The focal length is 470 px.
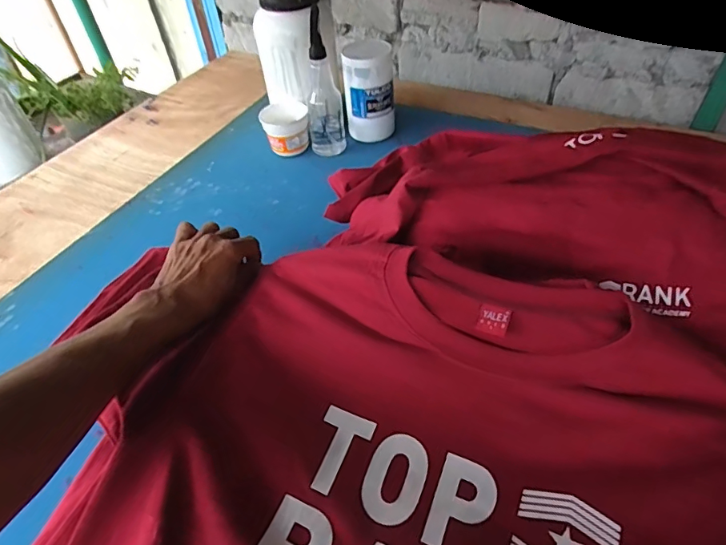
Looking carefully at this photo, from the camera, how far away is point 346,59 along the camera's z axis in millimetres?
885

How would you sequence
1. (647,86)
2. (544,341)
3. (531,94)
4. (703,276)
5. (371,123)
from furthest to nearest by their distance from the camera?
(531,94)
(647,86)
(371,123)
(703,276)
(544,341)

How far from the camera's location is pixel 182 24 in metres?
1.81

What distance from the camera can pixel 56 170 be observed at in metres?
0.97

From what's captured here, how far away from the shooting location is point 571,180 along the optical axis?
1.726 ft

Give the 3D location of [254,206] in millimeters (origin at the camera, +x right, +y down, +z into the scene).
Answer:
(-197, -120, 865)

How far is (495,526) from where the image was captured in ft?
1.13

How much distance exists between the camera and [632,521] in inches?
12.99

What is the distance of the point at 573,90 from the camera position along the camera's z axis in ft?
3.72

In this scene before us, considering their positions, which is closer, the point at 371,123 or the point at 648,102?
the point at 371,123

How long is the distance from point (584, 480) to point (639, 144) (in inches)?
15.25

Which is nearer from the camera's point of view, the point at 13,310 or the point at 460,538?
the point at 460,538

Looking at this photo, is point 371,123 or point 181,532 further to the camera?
point 371,123

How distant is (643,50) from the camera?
3.389ft

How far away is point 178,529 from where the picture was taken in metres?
0.35

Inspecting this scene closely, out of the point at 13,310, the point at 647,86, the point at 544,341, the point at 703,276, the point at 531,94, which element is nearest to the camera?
the point at 544,341

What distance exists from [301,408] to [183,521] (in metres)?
0.12

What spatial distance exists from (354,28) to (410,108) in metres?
0.42

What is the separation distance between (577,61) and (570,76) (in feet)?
0.12

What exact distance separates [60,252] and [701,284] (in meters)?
0.92

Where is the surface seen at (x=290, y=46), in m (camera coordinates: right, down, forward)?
(-0.137, -0.425, 0.891)

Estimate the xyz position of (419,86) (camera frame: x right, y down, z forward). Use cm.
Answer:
(13.5, -44.6, 114.2)

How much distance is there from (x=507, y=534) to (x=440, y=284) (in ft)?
0.64
